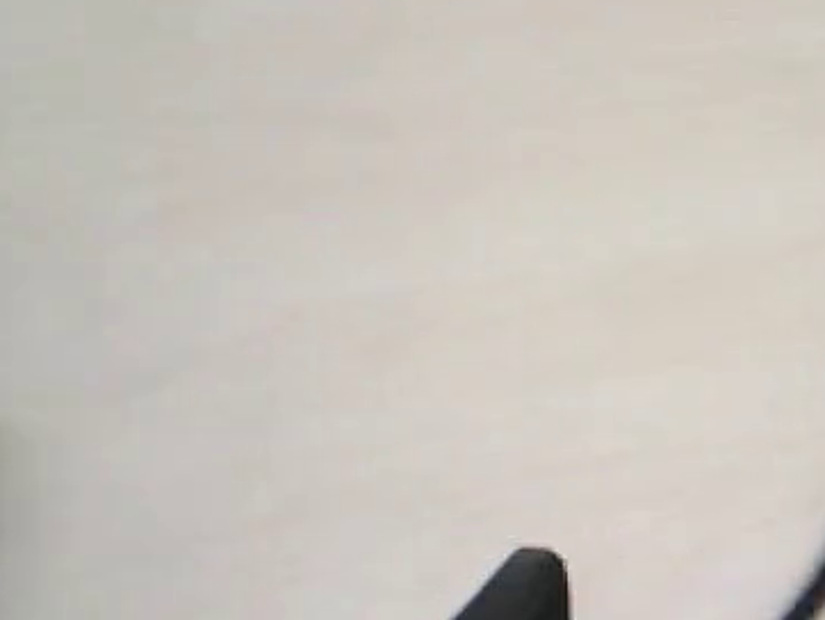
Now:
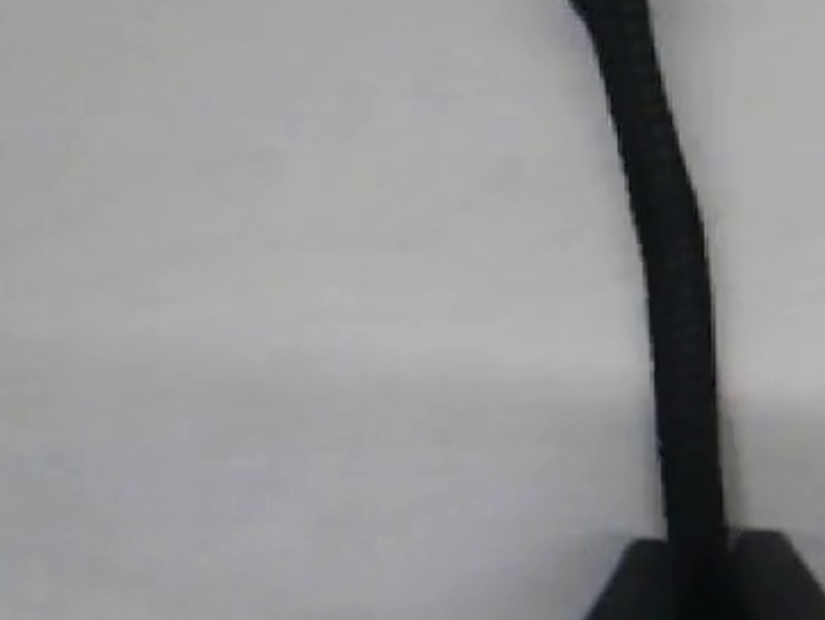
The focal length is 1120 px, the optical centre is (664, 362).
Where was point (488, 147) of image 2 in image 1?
[628, 279]
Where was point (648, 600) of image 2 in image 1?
on the gripper
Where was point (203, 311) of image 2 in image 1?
[516, 358]
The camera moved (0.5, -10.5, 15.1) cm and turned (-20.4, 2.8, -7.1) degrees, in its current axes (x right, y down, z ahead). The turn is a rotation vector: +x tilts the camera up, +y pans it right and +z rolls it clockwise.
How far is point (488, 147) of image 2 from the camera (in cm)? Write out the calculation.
In image 1: (628, 279)
Lens distortion: small
Corrected for the turn = (628, 279) rotated by (20.4, -2.8, 7.1) degrees = (605, -160)
Disparity in y = -160 - 147 = -307 px
Pixels from centre = -160 - 362 = -522 px
Depth = (focal length · move down - pixels from centre · move ahead) / disparity = (1120 · (-10.5) - (-522) · 15.1) / (-307) = (-11760 - (-7882.2)) / (-307) = -3877.8 / (-307) = 12.6 cm
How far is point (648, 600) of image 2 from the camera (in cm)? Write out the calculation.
In image 1: it moves with the camera, so can't triangulate
Estimated depth ≈ 10.0 cm
